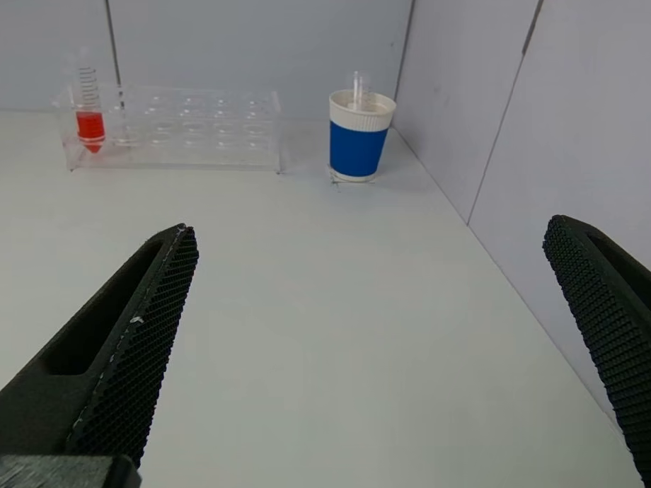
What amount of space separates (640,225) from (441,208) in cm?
25.2

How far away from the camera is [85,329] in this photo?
3.51 inches

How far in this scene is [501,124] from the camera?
1.446ft

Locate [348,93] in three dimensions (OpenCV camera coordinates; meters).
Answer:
(0.028, -0.180, 0.554)

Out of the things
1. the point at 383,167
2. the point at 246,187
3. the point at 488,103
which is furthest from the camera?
the point at 383,167

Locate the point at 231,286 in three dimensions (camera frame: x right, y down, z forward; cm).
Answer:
(-7.9, 3.5, 38.9)

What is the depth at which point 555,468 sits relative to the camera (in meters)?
0.28

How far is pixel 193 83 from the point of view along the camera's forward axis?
655 millimetres

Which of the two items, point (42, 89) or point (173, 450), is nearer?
point (173, 450)

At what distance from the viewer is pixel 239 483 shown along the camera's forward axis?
25.6 cm

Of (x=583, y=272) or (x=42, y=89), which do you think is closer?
(x=583, y=272)

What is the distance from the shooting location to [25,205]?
1.479 feet

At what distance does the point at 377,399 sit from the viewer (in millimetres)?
310

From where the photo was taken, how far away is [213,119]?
55.6cm

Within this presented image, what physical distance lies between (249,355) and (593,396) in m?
0.25

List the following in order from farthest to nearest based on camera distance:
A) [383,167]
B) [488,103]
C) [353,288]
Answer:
[383,167], [488,103], [353,288]

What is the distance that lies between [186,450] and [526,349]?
264 mm

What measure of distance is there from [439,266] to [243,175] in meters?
0.25

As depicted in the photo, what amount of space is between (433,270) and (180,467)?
0.899ft

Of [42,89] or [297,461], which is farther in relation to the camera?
[42,89]

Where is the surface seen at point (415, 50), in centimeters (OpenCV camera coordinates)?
(12.5, -26.7, 63.7)

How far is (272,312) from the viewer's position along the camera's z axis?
1.204 ft

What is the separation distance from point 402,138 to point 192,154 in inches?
12.25
